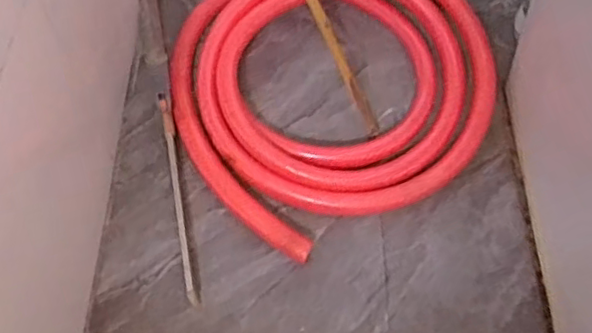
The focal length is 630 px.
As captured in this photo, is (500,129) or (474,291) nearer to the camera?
(474,291)

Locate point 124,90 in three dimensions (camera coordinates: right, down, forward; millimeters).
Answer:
(-215, -95, 771)

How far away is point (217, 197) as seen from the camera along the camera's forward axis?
27.74 inches

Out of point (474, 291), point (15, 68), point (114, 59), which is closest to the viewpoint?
point (15, 68)

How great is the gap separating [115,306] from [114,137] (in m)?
0.208

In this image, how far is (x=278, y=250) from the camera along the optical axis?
670 millimetres

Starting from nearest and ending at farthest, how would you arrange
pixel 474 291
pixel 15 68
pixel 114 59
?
pixel 15 68 → pixel 474 291 → pixel 114 59

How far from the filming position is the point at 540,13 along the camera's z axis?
2.270 ft

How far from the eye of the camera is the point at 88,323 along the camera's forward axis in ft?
2.083

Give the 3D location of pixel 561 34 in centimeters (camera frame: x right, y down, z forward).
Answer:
(27.5, -13.7, 65.8)

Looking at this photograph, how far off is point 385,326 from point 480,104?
0.999ft

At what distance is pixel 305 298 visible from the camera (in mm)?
664

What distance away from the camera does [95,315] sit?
639 millimetres

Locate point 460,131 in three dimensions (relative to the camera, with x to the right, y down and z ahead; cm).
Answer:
(19.9, -4.3, 76.8)

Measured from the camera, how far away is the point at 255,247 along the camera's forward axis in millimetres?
690

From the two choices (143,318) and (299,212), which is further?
(299,212)

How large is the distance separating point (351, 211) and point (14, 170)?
1.172 feet

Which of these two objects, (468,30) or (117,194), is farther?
(468,30)

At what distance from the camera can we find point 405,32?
82.9 cm

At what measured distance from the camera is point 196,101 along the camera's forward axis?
0.746m

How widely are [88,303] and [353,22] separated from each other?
0.488m

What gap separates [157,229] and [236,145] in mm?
129

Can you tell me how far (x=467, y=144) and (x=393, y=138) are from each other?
8.9 centimetres
